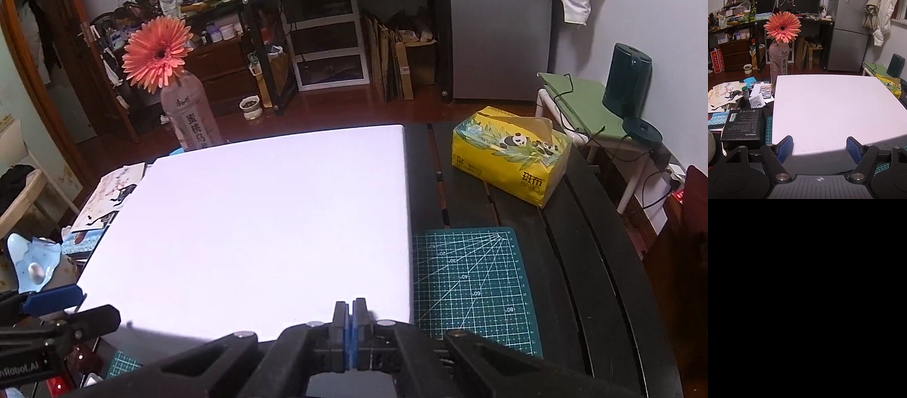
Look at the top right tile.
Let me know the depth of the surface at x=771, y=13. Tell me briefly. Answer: 121.3 centimetres.
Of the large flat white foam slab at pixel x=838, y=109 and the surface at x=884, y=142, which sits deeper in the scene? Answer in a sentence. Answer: The large flat white foam slab at pixel x=838, y=109 is farther.
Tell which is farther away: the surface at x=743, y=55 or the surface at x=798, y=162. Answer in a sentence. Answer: The surface at x=743, y=55 lies farther out.
